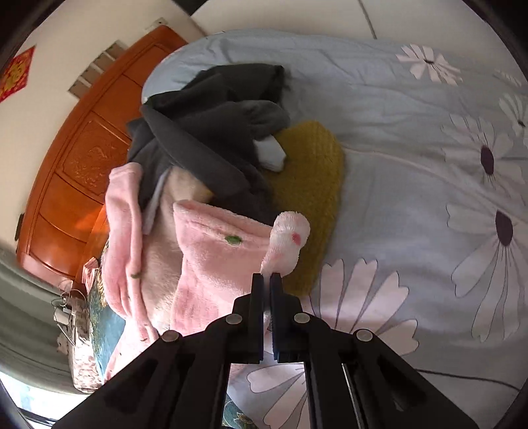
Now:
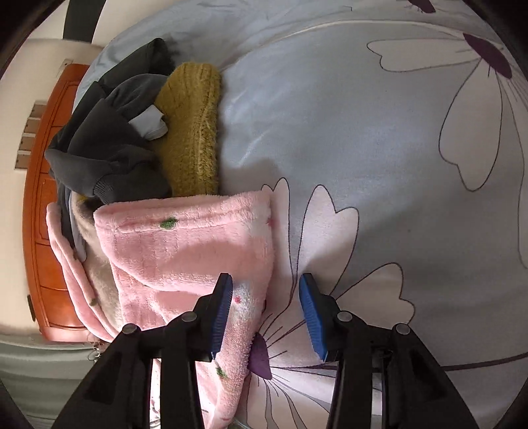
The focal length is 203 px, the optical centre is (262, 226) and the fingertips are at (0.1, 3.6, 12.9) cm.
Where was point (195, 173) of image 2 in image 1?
[316, 228]
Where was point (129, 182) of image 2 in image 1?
[257, 205]
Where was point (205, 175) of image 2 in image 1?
[323, 232]
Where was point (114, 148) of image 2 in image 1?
[235, 158]
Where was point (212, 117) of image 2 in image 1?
[338, 192]
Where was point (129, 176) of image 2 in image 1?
[256, 198]
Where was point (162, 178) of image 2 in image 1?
[273, 210]
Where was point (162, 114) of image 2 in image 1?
[285, 154]
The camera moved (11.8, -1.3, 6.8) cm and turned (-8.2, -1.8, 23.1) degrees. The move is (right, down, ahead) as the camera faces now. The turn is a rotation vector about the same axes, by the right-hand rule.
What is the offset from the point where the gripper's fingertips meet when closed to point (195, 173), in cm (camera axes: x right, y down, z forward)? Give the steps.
In image 1: (316, 228)
Lens distortion: small
Without the rotation = (316, 228) rotated by (8.2, 1.8, -23.1) degrees = (314, 176)
Shift in x = 314 - 195 = 119 px
Pixels from centre = 314 - 262 = 52 px
Depth = (focal length * move right - pixels from centre * move ahead) / shift = (203 * 11.8 - 52 * 6.8) / 119 = (2395.4 - 353.6) / 119 = 2041.8 / 119 = 17.2 cm
Right of the camera ~ -6.1 cm
Down from the camera ~ -4.8 cm
From the fingertips = (right, down, depth) - fingertips = (-6.1, -4.8, 17.2) - (0.1, 3.6, 12.9) = (-6.2, -8.4, 4.3) cm
Between the fingers? no
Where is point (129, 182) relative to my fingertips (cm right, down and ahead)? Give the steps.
In image 1: (257, 205)
Lens distortion: too large to triangulate
Depth ~ 17.0 cm
Right of the camera ~ -13.4 cm
Down from the camera ~ -4.5 cm
From the fingertips = (right, down, depth) - fingertips = (-13.4, -4.5, 17.0) - (0.1, 3.6, 12.9) = (-13.5, -8.1, 4.1) cm
Between the fingers? no
